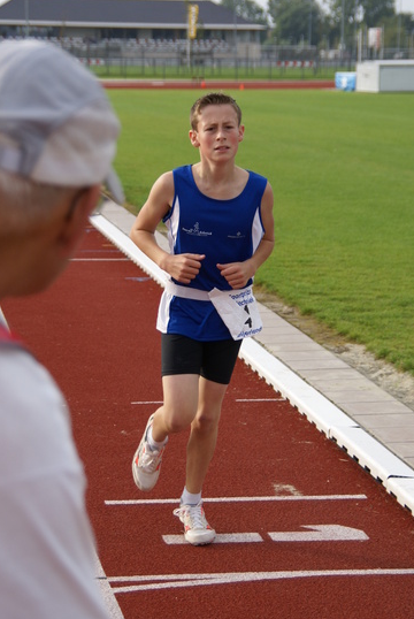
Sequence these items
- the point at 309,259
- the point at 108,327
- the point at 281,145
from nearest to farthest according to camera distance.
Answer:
the point at 108,327 → the point at 309,259 → the point at 281,145

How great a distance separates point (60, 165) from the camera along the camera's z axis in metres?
1.37

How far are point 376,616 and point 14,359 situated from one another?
3480 millimetres

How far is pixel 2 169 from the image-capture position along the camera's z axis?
53.4 inches

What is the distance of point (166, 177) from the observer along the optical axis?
508 centimetres

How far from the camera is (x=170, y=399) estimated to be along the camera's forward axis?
195 inches

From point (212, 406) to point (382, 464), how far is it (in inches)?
49.3

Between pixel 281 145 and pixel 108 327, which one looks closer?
pixel 108 327

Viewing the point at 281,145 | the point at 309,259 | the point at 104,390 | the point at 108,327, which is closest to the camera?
the point at 104,390

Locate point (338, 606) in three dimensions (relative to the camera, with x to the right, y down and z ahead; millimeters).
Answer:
(555, 1254, 4471)

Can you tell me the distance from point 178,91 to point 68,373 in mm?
49375

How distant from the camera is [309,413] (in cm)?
684

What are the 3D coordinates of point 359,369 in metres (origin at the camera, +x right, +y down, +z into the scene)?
(1.16, 0.46, 8.03)

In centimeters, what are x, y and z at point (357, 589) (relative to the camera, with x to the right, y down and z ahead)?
(66, 123, 466)

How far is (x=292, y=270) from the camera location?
39.1 feet

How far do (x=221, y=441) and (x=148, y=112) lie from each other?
33.2 metres

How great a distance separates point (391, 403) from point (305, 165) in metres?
16.3

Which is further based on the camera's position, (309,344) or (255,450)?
(309,344)

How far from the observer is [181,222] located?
16.5 ft

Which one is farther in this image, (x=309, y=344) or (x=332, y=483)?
(x=309, y=344)

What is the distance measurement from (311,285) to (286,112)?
29.4 metres

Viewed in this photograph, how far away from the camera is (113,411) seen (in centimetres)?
711

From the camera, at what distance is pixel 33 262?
57.3 inches
